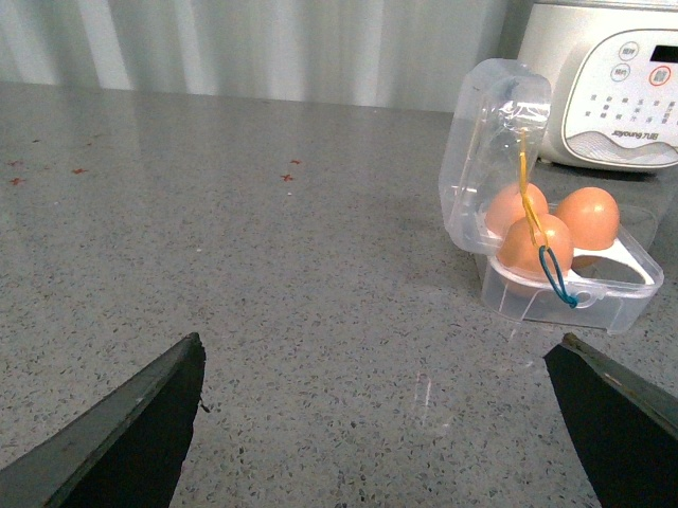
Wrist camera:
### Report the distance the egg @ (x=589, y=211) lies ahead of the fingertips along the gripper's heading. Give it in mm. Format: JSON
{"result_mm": 178}

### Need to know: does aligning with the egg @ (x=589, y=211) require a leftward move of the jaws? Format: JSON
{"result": false}

